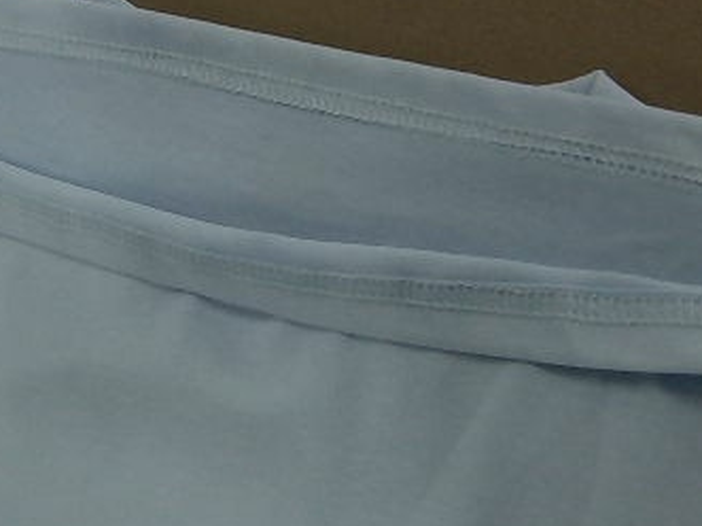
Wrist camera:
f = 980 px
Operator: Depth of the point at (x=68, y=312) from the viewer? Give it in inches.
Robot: The depth is 11.8 inches.
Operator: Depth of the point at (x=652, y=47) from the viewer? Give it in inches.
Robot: The depth is 10.6 inches.
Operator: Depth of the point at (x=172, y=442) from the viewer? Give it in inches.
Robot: The depth is 11.5 inches.
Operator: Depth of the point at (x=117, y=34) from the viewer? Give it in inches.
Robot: The depth is 11.9 inches.
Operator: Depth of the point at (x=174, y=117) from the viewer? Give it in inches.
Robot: The depth is 11.7 inches.
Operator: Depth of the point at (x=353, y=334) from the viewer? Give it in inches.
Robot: The depth is 11.1 inches.
